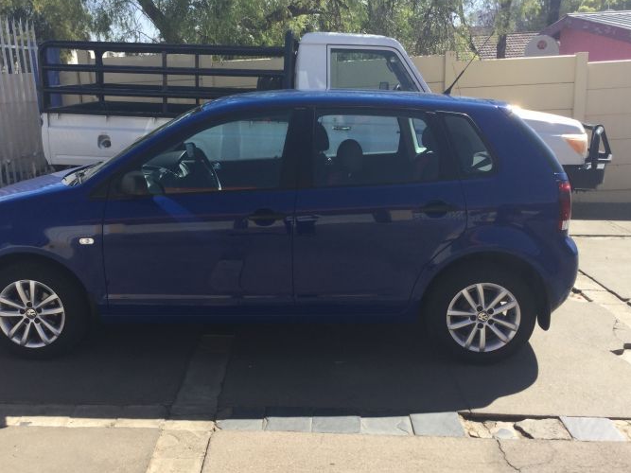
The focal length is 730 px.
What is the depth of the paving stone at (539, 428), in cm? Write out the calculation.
Opposite edges: (516, 429), (565, 428)
Real span ≈ 28.0 cm
Span in the image = √((565 - 516)² + (429 - 428)²) = 49 px
Distance = focal length × real span / span in the image = 730 × 28.0 / 49 = 417.1 cm
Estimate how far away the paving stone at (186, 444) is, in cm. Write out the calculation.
Opposite edges: (155, 444), (208, 444)
Real span ≈ 28.7 cm
Span in the image = 208 - 155 = 53 px
Distance = focal length × real span / span in the image = 730 × 28.7 / 53 = 395.3 cm
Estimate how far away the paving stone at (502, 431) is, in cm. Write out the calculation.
Opposite edges: (489, 431), (517, 433)
Real span ≈ 16.5 cm
Span in the image = √((517 - 489)² + (433 - 431)²) = 28 px
Distance = focal length × real span / span in the image = 730 × 16.5 / 28 = 430.2 cm
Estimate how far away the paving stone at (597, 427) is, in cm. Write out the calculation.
Opposite edges: (560, 418), (625, 439)
Real span ≈ 39.2 cm
Span in the image = √((625 - 560)² + (439 - 418)²) = 68 px
Distance = focal length × real span / span in the image = 730 × 39.2 / 68 = 420.8 cm
